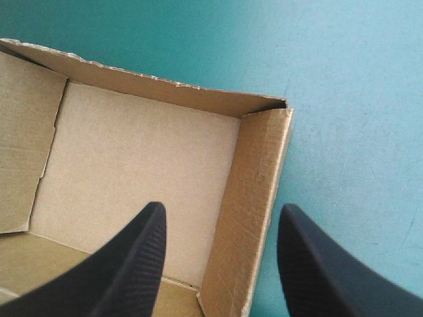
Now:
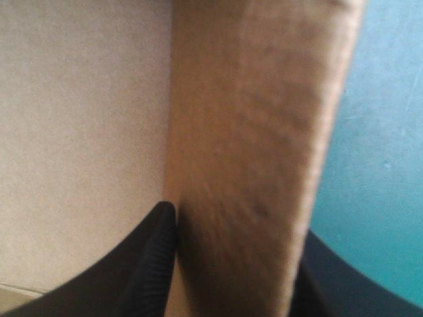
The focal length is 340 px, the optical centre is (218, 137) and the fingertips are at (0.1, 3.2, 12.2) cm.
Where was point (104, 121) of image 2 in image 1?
[200, 170]
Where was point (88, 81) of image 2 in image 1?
[197, 151]
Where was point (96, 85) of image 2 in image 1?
[200, 154]
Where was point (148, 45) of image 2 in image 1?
[227, 138]
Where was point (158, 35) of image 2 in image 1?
[231, 134]
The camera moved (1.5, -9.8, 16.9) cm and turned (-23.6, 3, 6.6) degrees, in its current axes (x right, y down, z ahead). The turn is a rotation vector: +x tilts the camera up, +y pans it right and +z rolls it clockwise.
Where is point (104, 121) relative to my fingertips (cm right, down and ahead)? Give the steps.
Same point in image 1: (200, 170)
Lens distortion: small
Without the rotation = (200, 170) rotated by (23.6, -3, -6.6) degrees = (176, 29)
Parallax in y = 29 - 121 = -92 px
Pixels from centre = 29 - 137 = -108 px
Depth = (focal length * move down - pixels from centre * move ahead) / parallax = (340 * (-9.8) - (-108) * 16.9) / (-92) = (-3332 - (-1825.2)) / (-92) = -1506.8 / (-92) = 16.4 cm
Right of the camera = (x - centre x) * depth / focal length = (104 - 218) * 16.4 / 340 = -5.5 cm
Down from the camera = (y - centre y) * depth / focal length = (121 - 137) * 16.4 / 340 = -0.8 cm
Offset = (right, down, depth) - fingertips = (-5.5, -0.8, 16.4) - (0.1, 3.2, 12.2) = (-5.6, -4.0, 4.2) cm
Would the fingertips close on that exact spot? no
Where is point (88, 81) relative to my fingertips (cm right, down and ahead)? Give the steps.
Same point in image 1: (197, 151)
Lens distortion: small
Without the rotation = (197, 151) rotated by (23.6, -3, -6.6) degrees = (170, 9)
Parallax in x = 170 - 88 = 82 px
Pixels from centre = 170 - 218 = -48 px
Depth = (focal length * move right - pixels from centre * move ahead) / parallax = (340 * 1.5 - (-48) * 16.9) / 82 = (510 - (-811.2)) / 82 = 1321.2 / 82 = 16.1 cm
Right of the camera = (x - centre x) * depth / focal length = (88 - 218) * 16.1 / 340 = -6.2 cm
Down from the camera = (y - centre y) * depth / focal length = (81 - 137) * 16.1 / 340 = -2.7 cm
Offset = (right, down, depth) - fingertips = (-6.2, -2.7, 16.1) - (0.1, 3.2, 12.2) = (-6.3, -5.9, 3.9) cm
Would the fingertips close on that exact spot? no
